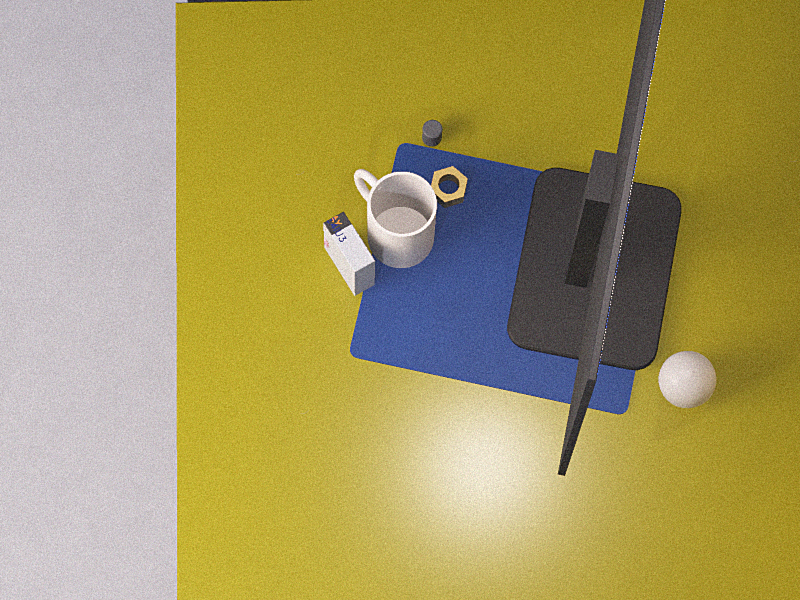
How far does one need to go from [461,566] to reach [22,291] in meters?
1.20

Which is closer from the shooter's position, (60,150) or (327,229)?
(327,229)

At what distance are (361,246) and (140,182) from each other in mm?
1072

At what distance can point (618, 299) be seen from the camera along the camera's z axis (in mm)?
2665

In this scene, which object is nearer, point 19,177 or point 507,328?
point 507,328

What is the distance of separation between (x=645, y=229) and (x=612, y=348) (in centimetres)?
14.7

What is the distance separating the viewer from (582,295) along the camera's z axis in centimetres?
266.6

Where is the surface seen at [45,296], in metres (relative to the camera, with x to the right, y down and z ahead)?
(-0.529, -0.005, 3.549)

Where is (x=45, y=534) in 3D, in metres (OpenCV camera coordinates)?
(-0.512, 0.339, 3.436)

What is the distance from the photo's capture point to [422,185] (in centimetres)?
261.5

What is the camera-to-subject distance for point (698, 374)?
258.7 cm

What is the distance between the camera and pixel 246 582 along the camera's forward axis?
2.57 m

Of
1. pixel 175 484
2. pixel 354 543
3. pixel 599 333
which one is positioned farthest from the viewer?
pixel 175 484

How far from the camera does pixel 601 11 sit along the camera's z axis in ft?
9.15

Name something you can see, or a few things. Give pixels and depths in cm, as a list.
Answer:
- box (349, 253): 260.0 cm
- cylinder (432, 133): 270.7 cm

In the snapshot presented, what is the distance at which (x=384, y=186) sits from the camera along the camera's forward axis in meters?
2.62

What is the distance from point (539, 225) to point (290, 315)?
300 millimetres

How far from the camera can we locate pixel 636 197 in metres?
2.70
